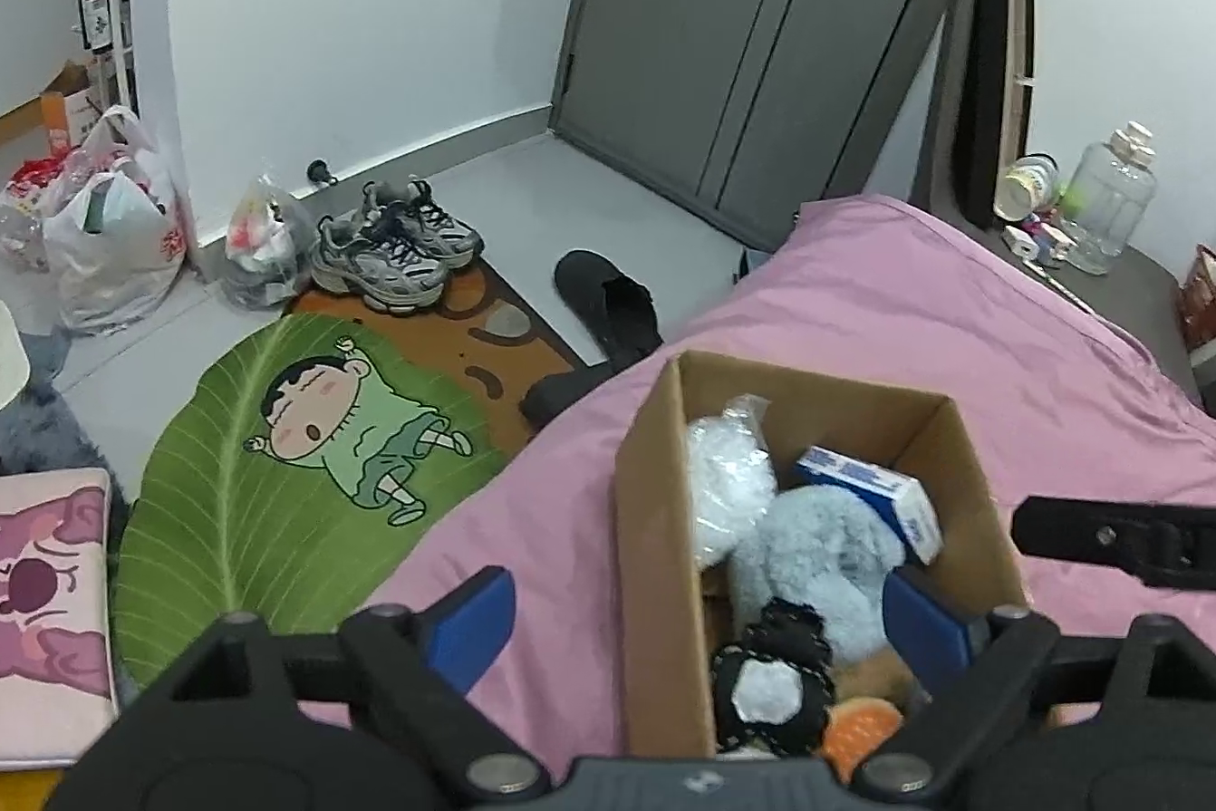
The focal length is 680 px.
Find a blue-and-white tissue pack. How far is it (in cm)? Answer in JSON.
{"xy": [877, 497], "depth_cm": 31.9}
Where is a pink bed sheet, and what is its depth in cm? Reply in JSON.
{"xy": [1027, 374], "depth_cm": 53.3}
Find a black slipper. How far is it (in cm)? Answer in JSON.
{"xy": [614, 306], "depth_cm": 110.8}
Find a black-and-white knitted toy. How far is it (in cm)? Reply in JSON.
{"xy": [773, 682], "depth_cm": 26.1}
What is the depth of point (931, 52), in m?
1.046
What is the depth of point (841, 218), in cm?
64.1
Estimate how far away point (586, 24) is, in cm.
138.7
